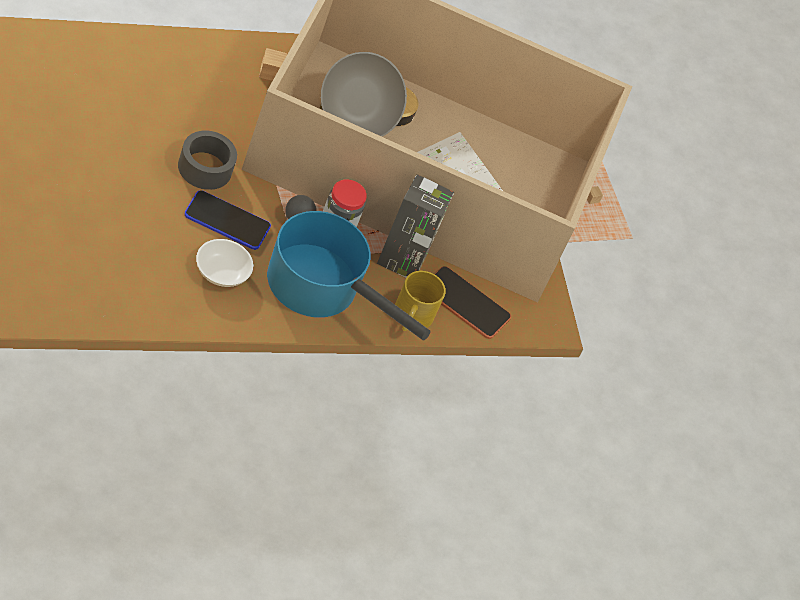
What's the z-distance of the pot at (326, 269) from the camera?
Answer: The camera is 4.41 m from the pot at (326, 269).
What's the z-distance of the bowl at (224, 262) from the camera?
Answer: 4.36 m.
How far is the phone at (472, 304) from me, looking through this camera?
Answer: Around 4.45 m.
